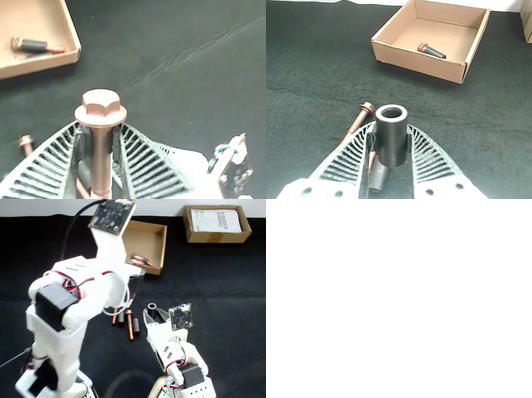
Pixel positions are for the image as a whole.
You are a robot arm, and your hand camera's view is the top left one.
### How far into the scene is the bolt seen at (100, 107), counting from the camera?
12.0 cm

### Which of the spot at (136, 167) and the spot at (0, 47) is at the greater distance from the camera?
the spot at (0, 47)

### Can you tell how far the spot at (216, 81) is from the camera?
50.1 cm

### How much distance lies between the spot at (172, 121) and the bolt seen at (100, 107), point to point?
33.8 cm

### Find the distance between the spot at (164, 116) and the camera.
44.7 cm

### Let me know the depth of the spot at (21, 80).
40.6 cm

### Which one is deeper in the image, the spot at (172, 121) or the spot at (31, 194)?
the spot at (172, 121)

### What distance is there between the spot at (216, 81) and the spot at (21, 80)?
33.9 cm

